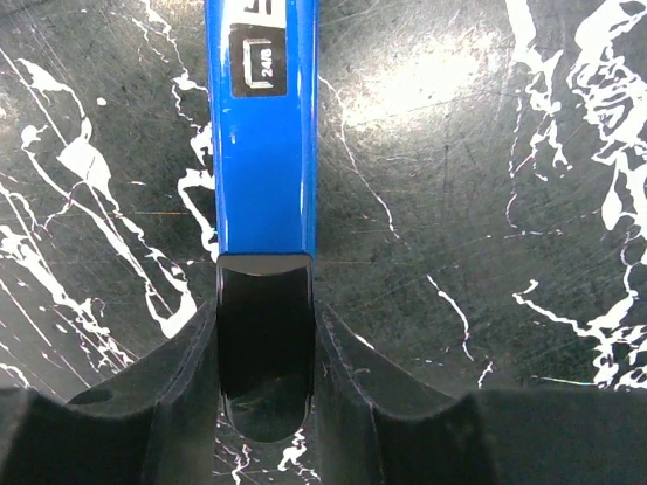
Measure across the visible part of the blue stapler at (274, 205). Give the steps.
Actual span ≈ 2.6 cm
Edge pixels: (217, 205), (316, 205)
Apparent span = 316 − 217 = 99 px
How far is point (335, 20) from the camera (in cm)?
13.7
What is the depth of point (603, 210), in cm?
17.0
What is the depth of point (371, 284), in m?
0.186
